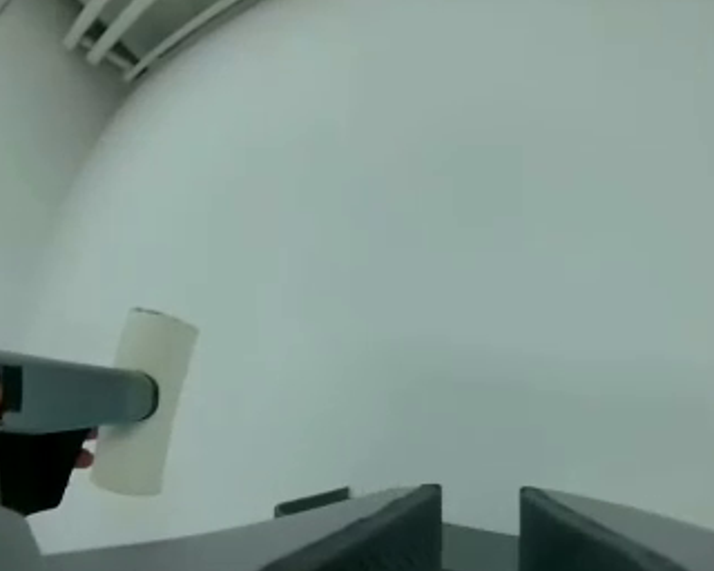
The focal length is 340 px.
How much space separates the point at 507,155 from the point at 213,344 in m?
0.398

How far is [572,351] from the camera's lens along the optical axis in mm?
207

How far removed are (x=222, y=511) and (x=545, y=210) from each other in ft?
1.472

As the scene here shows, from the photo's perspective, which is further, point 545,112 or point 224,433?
point 224,433

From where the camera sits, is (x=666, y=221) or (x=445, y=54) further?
(x=445, y=54)

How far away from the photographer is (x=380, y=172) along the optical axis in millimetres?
386

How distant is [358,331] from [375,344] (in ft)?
0.079

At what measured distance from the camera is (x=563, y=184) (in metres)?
0.262

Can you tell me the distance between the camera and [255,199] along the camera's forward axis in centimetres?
49.9

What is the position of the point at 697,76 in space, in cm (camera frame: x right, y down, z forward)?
(35.4, -26.5, 22.5)

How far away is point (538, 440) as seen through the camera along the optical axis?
19.9 cm

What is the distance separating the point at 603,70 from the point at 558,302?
307mm

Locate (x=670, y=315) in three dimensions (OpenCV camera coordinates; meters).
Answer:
(0.224, 0.018, 0.173)

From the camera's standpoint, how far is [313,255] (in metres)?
0.387

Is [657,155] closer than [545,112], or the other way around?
[657,155]

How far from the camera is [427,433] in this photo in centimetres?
24.7

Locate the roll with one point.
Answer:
(163, 353)

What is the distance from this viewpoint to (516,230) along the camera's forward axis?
269 millimetres
